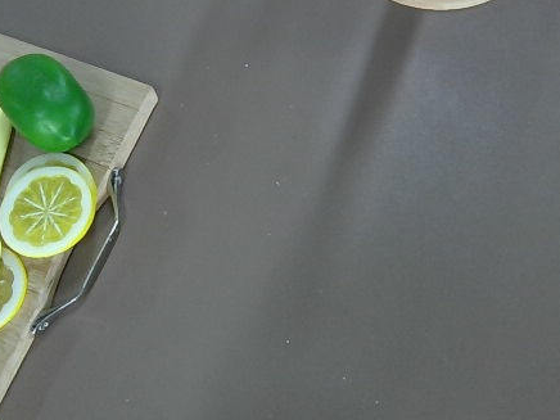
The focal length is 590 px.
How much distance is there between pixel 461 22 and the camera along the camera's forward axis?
1.384 ft

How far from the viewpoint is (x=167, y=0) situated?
0.446 meters

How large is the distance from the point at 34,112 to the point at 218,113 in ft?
0.392

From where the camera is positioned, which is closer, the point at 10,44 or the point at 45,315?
the point at 45,315

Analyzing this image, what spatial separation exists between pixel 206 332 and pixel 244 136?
0.133m

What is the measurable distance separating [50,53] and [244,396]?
0.274 meters

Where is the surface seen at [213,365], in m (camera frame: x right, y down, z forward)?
(-0.040, 0.094, 0.356)

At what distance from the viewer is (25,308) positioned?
359mm

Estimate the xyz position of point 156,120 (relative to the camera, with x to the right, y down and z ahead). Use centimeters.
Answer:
(-8.6, -6.2, 41.3)

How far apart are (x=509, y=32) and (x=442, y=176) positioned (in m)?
0.119

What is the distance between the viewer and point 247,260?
1.233 ft

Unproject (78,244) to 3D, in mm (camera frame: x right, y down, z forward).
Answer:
(-131, 23, 384)

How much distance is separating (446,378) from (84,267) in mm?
234

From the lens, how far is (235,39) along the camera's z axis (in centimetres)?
43.0

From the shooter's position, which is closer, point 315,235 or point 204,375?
point 204,375

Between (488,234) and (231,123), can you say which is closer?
(488,234)

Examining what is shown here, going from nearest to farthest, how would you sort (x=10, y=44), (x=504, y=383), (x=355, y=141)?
(x=504, y=383) < (x=355, y=141) < (x=10, y=44)

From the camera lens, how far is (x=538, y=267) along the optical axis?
14.29 inches

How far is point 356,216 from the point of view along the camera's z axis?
0.381 m

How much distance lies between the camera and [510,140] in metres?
0.391

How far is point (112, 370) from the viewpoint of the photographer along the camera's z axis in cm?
35.8

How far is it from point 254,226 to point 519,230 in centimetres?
16.5

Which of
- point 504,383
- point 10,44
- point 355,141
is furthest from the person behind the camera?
point 10,44
